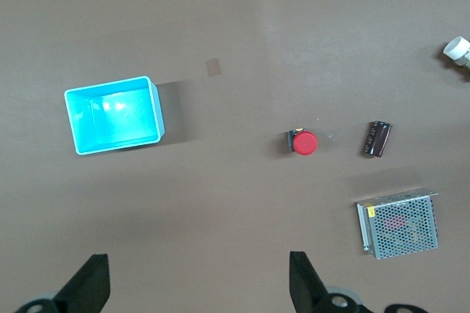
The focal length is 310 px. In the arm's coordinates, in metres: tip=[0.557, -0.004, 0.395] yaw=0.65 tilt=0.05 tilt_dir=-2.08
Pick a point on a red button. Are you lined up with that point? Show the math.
Red button: pixel (304, 140)
Where the gripper would land: (225, 154)
Error right in the picture ≈ 0.129 m
Error up in the picture ≈ 0.030 m
Picture right, in the arm's axes = (cos(yaw), sin(yaw)) = (cos(0.65), sin(0.65)) = (0.796, 0.605)
Picture up, in the arm's axes = (-sin(yaw), cos(yaw)) = (-0.605, 0.796)
Move = error right × picture right + error up × picture up = 0.129 × (0.796, 0.605) + 0.030 × (-0.605, 0.796) = (0.085, 0.102) m
Goal = tip + move = (0.557, -0.004) + (0.085, 0.102) = (0.642, 0.098) m
Length of the move = √(0.085² + 0.102²) = 0.133 m
Lined up (within 0.02 m)? 0.133 ≥ 0.02, so no
